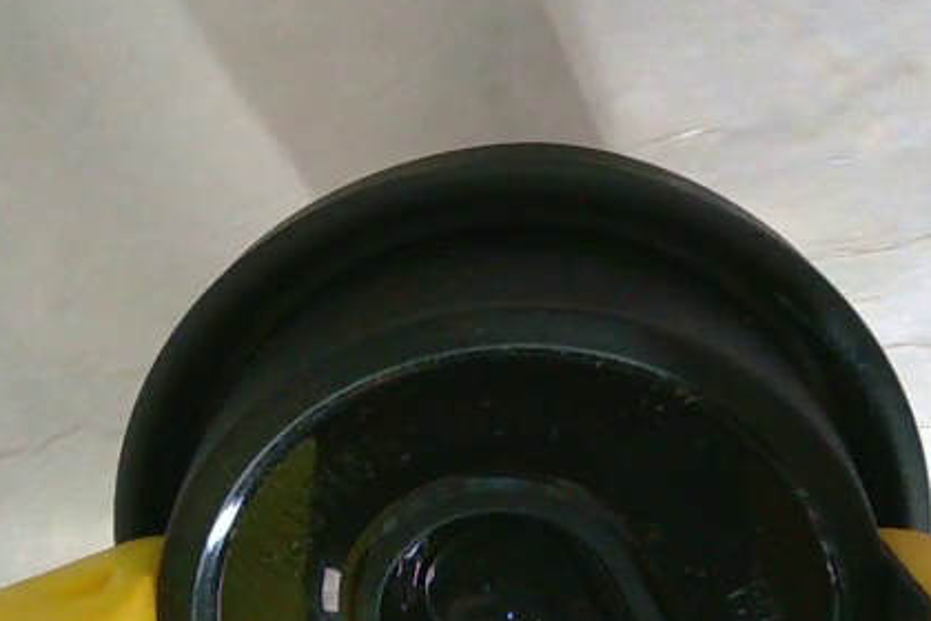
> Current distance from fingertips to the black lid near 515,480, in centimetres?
2.1
